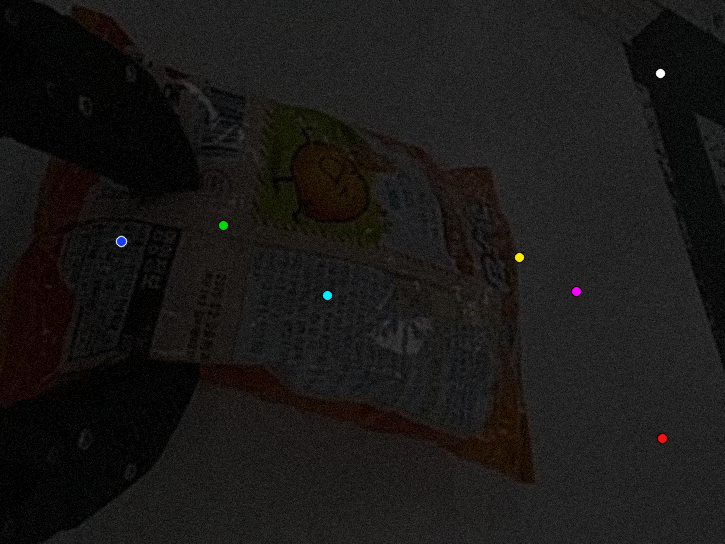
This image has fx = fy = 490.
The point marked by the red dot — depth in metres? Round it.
About 0.32 m.

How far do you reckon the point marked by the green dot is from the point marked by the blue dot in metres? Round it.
About 0.03 m.

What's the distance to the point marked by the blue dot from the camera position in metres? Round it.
About 0.17 m.

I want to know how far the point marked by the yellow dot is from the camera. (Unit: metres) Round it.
About 0.33 m.

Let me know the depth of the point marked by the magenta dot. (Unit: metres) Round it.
About 0.34 m.

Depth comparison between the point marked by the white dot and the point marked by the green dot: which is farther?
The point marked by the white dot.

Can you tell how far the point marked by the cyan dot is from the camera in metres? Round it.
About 0.18 m.

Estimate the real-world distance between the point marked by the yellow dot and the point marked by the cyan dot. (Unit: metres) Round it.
About 0.19 m.

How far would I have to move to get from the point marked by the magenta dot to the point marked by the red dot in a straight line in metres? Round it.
About 0.11 m.

